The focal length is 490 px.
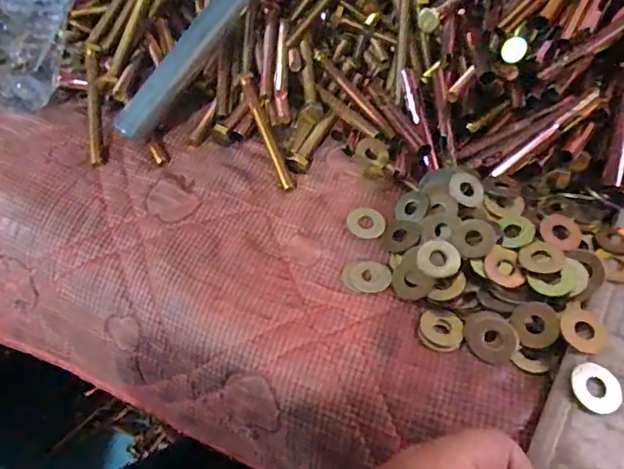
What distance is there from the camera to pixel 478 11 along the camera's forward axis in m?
0.361

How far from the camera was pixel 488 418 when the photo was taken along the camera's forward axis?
0.244 meters

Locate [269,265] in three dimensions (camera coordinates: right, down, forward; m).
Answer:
(-0.027, 0.019, 0.304)

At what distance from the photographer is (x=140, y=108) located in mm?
341

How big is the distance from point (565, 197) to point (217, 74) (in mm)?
266

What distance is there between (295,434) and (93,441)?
1.843 feet

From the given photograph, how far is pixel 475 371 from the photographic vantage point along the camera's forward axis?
0.261 m

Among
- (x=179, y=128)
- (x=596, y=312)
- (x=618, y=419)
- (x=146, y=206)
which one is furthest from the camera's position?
(x=179, y=128)

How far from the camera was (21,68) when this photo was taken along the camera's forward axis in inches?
14.23

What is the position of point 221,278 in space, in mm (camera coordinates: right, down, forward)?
(-54, 26, 296)

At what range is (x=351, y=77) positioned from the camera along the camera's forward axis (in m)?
0.398

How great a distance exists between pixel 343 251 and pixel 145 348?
13.8cm

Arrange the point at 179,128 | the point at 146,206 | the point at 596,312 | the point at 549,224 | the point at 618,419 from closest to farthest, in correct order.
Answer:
1. the point at 618,419
2. the point at 596,312
3. the point at 549,224
4. the point at 146,206
5. the point at 179,128

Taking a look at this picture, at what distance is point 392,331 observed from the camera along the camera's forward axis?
10.90 inches

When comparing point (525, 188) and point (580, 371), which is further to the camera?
point (525, 188)

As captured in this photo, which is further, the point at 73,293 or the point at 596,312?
the point at 73,293

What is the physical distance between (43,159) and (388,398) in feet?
0.939

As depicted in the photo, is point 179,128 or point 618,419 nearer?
point 618,419

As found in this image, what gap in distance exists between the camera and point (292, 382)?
0.268m

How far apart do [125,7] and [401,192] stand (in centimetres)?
27.7

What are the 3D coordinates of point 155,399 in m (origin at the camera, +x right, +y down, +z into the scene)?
(-0.105, 0.111, 0.331)

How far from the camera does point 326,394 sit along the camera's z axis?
0.860ft

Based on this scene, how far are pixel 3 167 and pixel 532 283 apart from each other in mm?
360
